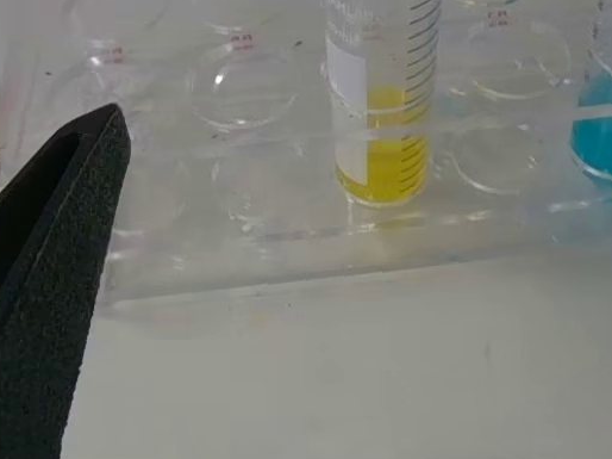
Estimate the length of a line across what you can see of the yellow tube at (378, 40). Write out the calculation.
Real size ≈ 2.9 cm
Edge pixels: (326, 39), (439, 42)
Size in pixels = √((439 − 326)² + (42 − 39)²) = 113 px
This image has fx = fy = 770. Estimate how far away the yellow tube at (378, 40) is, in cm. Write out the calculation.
Depth = focal length × real size / size in pixels = 770 × 2.9 / 113 = 19.8 cm
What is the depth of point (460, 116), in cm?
29.4
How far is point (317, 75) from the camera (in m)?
0.31
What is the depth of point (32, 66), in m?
0.32
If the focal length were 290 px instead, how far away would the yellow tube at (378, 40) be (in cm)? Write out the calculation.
Depth = focal length × real size / size in pixels = 290 × 2.9 / 113 = 7.4 cm
